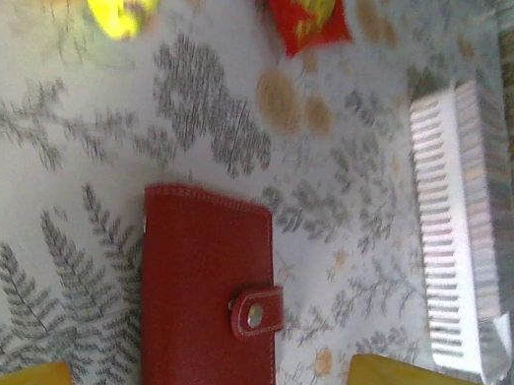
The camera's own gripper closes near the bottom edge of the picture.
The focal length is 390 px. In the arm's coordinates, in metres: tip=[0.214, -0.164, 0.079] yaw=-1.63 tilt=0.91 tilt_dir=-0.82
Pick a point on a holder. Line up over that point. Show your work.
Holder: at (210, 364)
Going straight down, the gripper lands at: (90, 351)
Gap right in the image: about 0.040 m
Gap up in the image: about -0.007 m
Image right, in the arm's axes = (cos(yaw), sin(yaw)) = (cos(-1.63), sin(-1.63)) = (-0.059, -0.998)
Image up, in the arm's axes = (-sin(yaw), cos(yaw)) = (0.998, -0.059)
Move = gap right * image right + gap up * image up = 0.040 * (-0.059, -0.998) + (-0.007) * (0.998, -0.059) = (-0.009, -0.040) m
Target = tip + move = (0.214, -0.164) + (-0.009, -0.040) = (0.205, -0.204) m
Length of the move = sqrt((-0.009)^2 + (-0.040)^2) = 0.041 m
Lined up already (within 0.02 m)? 0.041 >= 0.02, so no
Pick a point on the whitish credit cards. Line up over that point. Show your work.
Whitish credit cards: at (464, 247)
Going straight down, the gripper lands at: (90, 351)
Gap right in the image: about 0.310 m
Gap up in the image: about 0.057 m
Image right, in the arm's axes = (cos(yaw), sin(yaw)) = (cos(-1.63), sin(-1.63)) = (-0.059, -0.998)
Image up, in the arm's axes = (-sin(yaw), cos(yaw)) = (0.998, -0.059)
Move = gap right * image right + gap up * image up = 0.310 * (-0.059, -0.998) + 0.057 * (0.998, -0.059) = (0.039, -0.313) m
Target = tip + move = (0.214, -0.164) + (0.039, -0.313) = (0.253, -0.477) m
Length of the move = sqrt(0.039^2 + (-0.313)^2) = 0.315 m
Lined up already (within 0.02 m)? 0.315 >= 0.02, so no
